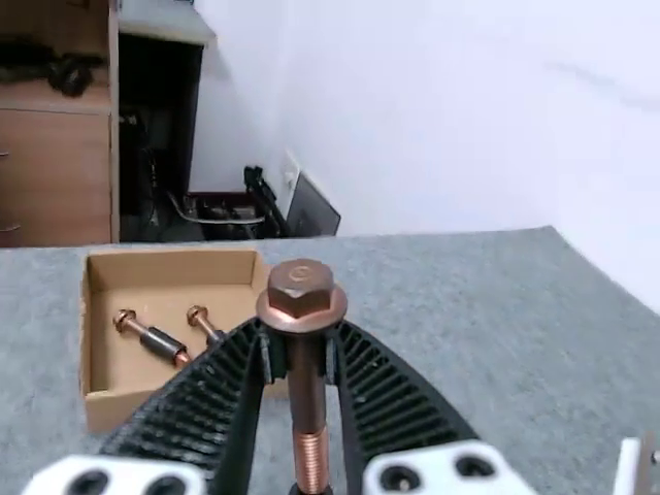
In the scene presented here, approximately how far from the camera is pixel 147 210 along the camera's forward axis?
5.101ft

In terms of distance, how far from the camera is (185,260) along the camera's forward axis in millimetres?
444

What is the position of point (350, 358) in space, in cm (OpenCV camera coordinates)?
(0.8, 2.7, 10.9)

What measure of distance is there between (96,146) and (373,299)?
838 millimetres

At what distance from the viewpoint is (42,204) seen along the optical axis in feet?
3.58

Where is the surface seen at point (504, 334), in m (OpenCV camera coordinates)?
(0.199, 0.097, 0.497)

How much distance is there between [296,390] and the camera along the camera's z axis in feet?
0.43

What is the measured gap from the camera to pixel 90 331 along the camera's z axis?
0.41 m

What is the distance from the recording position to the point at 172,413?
0.293 feet

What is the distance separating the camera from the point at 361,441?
3.36 inches

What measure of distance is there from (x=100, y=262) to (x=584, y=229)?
2.039 feet

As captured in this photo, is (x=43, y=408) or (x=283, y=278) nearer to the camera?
(x=283, y=278)

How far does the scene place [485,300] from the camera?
1.790 ft

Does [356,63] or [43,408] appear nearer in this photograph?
[43,408]

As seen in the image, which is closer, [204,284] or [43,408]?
[43,408]

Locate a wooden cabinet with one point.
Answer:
[52, 155]

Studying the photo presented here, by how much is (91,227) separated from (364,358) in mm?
1203

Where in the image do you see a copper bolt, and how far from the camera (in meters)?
[300, 357], 0.123 meters

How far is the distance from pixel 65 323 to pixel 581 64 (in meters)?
0.71
